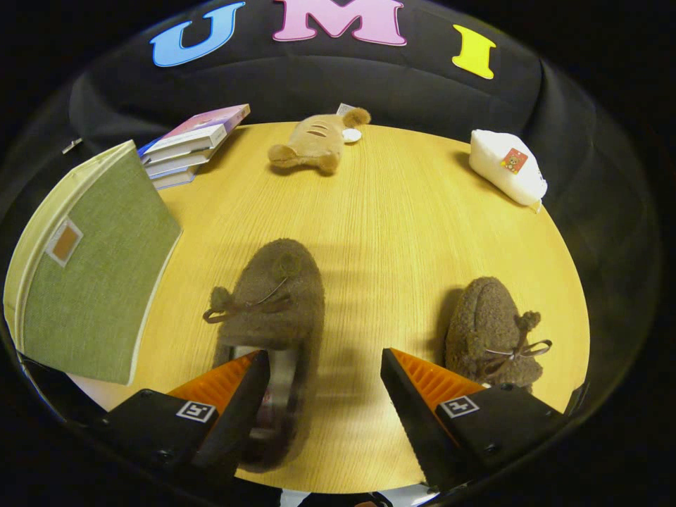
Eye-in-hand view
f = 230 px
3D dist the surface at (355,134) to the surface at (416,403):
50.0 centimeters.
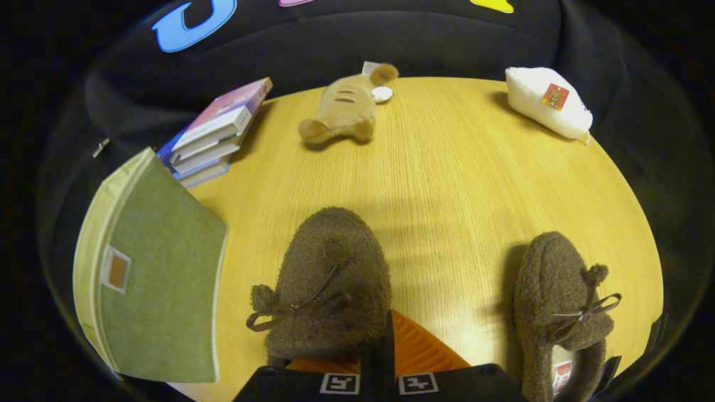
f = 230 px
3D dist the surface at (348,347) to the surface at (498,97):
57.5 centimeters.
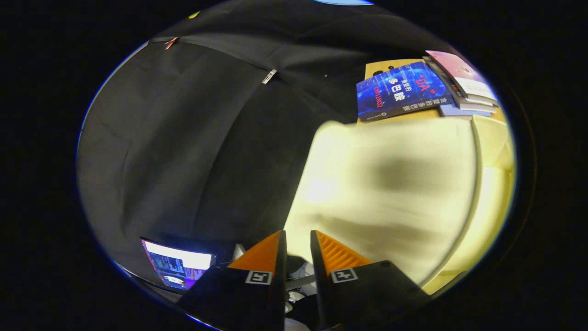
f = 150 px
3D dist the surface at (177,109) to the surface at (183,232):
60.5 centimeters.
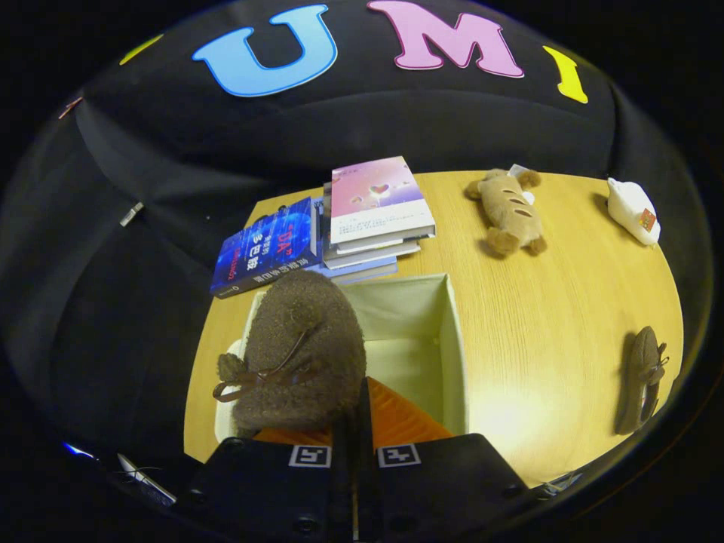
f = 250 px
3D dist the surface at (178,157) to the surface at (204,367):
70.7 centimeters.
